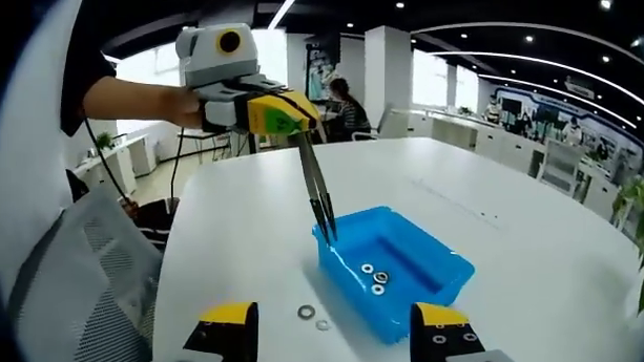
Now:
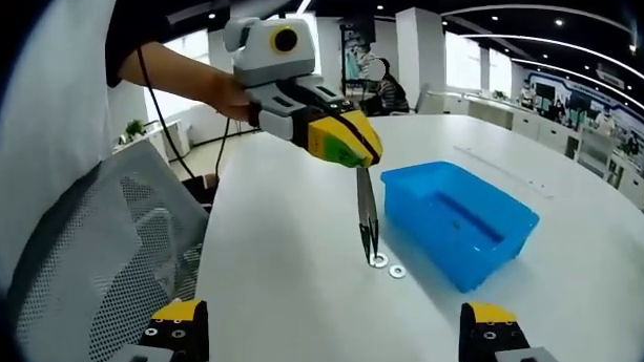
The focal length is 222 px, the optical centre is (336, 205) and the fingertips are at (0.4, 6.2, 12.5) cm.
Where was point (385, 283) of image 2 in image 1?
[311, 335]
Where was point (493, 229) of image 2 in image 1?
[431, 277]
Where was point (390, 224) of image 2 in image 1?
[323, 273]
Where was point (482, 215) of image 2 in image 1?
[421, 262]
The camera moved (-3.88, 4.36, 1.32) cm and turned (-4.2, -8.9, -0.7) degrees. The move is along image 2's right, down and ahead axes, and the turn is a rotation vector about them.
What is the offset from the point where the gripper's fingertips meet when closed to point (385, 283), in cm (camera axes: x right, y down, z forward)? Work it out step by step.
In image 1: (311, 335)
Lens distortion: too large to triangulate
Estimated depth ≈ 19.0 cm
Right of the camera ≈ 4.4 cm
Down from the camera ≈ 7.1 cm
Offset = (right, down, depth) - fingertips = (4.4, 7.1, 19.0) - (0.4, 6.2, 12.5) = (4.0, 0.9, 6.5) cm
Between the fingers? no
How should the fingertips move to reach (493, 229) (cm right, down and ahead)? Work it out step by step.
In image 1: (431, 277)
Lens distortion: too large to triangulate
Estimated depth ≈ 22.5 cm
Right of the camera ≈ 19.5 cm
Down from the camera ≈ 2.9 cm
Offset = (right, down, depth) - fingertips = (19.5, 2.9, 22.5) - (0.4, 6.2, 12.5) = (19.1, -3.3, 10.0) cm
Between the fingers? no
